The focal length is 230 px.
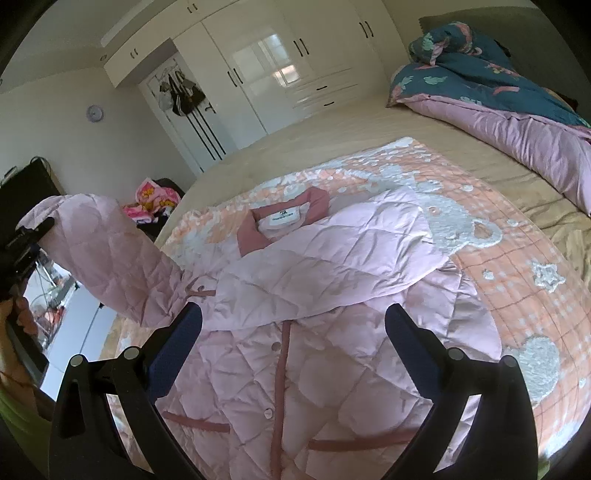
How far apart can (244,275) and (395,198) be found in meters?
0.294

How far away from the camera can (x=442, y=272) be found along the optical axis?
250 millimetres

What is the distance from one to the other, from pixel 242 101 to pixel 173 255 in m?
2.189

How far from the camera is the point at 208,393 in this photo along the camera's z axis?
0.262 metres

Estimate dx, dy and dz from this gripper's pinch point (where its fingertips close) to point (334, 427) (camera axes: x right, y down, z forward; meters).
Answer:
(0.041, 0.159, 0.049)

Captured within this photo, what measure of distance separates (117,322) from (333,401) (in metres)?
0.787

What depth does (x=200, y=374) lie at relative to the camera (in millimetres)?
294

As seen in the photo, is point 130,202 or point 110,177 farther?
point 130,202

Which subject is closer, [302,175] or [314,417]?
[314,417]

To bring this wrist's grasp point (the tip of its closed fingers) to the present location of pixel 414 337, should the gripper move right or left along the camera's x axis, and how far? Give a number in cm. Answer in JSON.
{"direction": "right", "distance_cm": 4.7}

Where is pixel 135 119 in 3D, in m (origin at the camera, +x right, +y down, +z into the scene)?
(-2.091, -1.615, 2.098)

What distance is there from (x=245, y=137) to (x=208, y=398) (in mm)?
2683

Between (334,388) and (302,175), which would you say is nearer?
(334,388)

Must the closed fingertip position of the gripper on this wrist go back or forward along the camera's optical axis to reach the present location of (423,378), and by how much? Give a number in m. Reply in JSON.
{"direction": "back", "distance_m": 0.066}

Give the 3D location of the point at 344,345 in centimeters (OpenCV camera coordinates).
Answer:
(6.1, 12.6, 25.3)

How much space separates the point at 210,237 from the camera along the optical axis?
690 mm

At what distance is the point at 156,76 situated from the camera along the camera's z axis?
2.113 meters

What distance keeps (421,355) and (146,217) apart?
200.1cm

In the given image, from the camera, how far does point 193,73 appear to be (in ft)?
6.046

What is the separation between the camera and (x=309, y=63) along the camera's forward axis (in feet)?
6.177

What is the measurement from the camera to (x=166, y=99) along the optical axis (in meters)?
2.349

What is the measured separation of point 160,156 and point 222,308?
10.009 feet

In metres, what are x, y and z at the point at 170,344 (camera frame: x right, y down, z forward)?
(-0.050, 0.041, 0.074)

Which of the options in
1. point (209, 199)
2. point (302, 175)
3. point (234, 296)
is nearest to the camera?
point (234, 296)

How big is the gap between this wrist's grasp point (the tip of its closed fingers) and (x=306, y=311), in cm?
17.8

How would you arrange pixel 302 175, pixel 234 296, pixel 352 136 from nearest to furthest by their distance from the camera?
pixel 234 296
pixel 302 175
pixel 352 136

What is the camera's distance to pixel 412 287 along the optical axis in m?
0.261
